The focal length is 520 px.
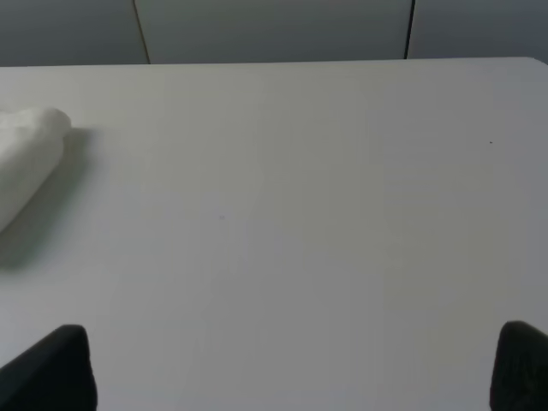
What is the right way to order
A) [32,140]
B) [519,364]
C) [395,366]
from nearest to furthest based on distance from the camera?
[519,364], [395,366], [32,140]

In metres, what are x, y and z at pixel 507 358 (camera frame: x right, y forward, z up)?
(0.053, 0.121, -0.035)

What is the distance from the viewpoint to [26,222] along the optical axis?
47.9 centimetres

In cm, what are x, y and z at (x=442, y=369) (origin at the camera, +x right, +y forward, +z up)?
(11.6, 36.8, -11.4)

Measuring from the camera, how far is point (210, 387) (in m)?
0.366

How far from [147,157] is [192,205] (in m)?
0.087

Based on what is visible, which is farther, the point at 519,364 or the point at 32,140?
the point at 32,140

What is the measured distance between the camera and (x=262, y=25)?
0.703 meters

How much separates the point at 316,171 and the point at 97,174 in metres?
0.217

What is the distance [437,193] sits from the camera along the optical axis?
48.4 cm

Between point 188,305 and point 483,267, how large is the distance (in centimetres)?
23.8

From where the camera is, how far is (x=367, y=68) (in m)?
0.629

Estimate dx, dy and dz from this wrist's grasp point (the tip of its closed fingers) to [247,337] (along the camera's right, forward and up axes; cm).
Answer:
(-2.3, 26.9, -6.7)

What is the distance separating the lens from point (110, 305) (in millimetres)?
414

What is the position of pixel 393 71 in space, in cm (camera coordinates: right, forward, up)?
(13.9, 62.1, 16.1)

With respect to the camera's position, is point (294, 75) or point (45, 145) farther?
point (294, 75)

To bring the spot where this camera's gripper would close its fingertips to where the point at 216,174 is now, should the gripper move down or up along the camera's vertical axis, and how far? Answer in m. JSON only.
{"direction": "up", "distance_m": 0.062}

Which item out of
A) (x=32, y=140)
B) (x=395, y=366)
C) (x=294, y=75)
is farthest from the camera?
(x=294, y=75)

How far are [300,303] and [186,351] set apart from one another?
0.306ft

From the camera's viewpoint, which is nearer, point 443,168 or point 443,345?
point 443,345

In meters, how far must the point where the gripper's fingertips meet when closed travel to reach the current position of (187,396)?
0.269

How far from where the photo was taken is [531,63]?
61.2 cm

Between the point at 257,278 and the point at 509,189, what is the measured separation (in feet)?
0.815

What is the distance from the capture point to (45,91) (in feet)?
2.035

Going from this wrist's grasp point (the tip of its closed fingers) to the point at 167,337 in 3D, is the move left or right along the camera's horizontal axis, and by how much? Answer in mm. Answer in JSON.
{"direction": "left", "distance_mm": 84}

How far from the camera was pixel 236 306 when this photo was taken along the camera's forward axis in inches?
16.02

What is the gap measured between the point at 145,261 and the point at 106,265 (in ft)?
0.105
